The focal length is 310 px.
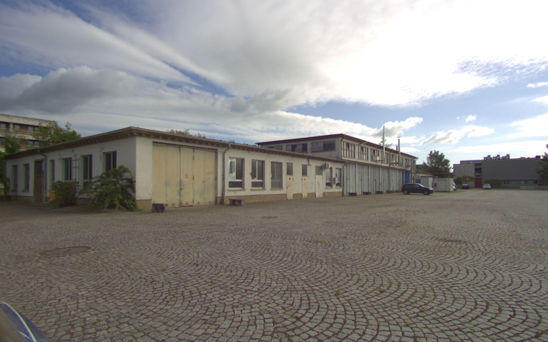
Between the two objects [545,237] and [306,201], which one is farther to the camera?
[306,201]

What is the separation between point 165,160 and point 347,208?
11.5m

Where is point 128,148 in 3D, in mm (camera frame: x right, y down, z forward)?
(-7793, -1171, 16753)

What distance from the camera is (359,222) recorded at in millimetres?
11654

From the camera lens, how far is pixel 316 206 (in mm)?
20807

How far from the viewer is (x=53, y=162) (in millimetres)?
23477

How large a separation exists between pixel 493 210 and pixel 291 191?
15235mm

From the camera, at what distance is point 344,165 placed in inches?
1530

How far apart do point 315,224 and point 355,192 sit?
32.1 m

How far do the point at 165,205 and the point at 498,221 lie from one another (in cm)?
1438

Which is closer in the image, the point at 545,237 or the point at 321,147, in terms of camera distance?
the point at 545,237

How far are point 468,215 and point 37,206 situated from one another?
2526 centimetres

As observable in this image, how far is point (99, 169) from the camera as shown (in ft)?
61.0

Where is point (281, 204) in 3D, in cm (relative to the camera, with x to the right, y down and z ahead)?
(54, 235, 2224)

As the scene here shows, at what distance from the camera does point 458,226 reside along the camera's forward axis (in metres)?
9.99

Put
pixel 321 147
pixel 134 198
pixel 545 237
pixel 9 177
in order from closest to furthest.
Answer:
pixel 545 237
pixel 134 198
pixel 9 177
pixel 321 147

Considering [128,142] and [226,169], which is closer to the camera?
[128,142]

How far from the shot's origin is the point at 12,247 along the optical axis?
24.0ft

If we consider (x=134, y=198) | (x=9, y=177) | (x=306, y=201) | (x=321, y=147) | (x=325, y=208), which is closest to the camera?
(x=134, y=198)

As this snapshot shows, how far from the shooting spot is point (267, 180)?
25.3 metres

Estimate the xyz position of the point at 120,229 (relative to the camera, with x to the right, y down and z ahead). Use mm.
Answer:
(-4922, 1818, 10009)

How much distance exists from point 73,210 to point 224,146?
9.44 m

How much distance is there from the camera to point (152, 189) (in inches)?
676
